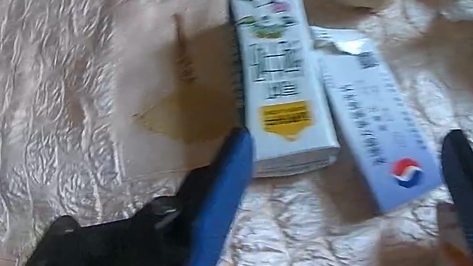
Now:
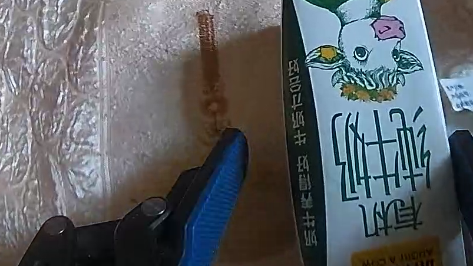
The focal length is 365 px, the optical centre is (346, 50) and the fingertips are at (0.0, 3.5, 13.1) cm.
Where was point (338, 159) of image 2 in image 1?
[252, 63]
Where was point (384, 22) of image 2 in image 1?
[278, 4]
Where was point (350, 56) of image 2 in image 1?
[259, 20]
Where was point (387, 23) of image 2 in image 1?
[280, 5]
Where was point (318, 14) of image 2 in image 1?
[242, 4]
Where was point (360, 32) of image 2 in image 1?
[265, 10]
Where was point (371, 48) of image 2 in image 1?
[270, 16]
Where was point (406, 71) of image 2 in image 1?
[289, 24]
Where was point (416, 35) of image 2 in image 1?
[296, 9]
